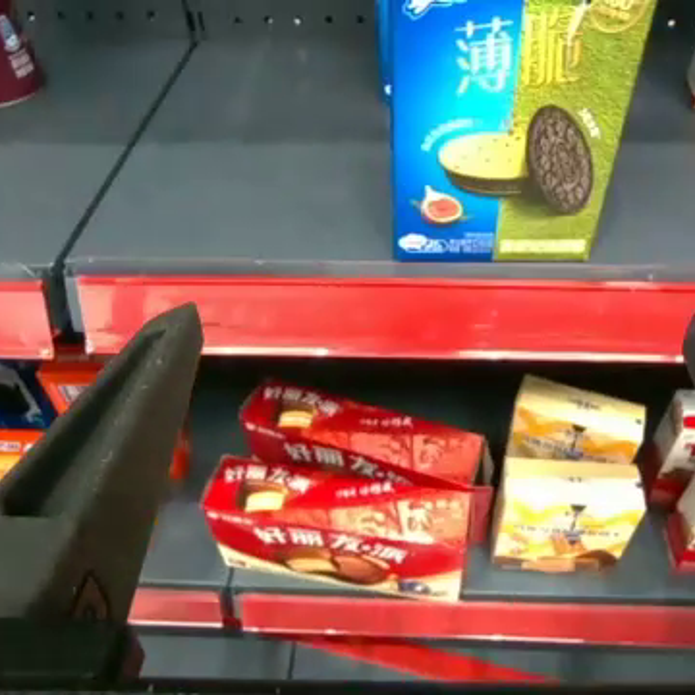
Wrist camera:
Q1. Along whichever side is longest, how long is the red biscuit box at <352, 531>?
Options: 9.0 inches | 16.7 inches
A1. 9.0 inches

